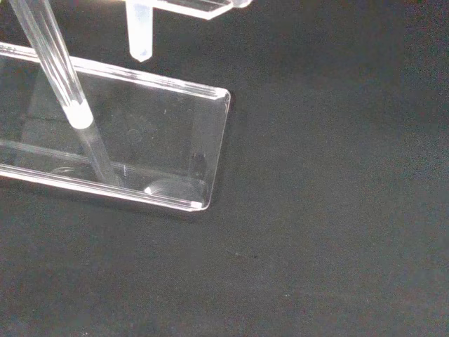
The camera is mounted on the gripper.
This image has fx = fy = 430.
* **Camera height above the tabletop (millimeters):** 282
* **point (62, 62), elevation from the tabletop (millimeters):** 76
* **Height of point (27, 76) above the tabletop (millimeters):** 0
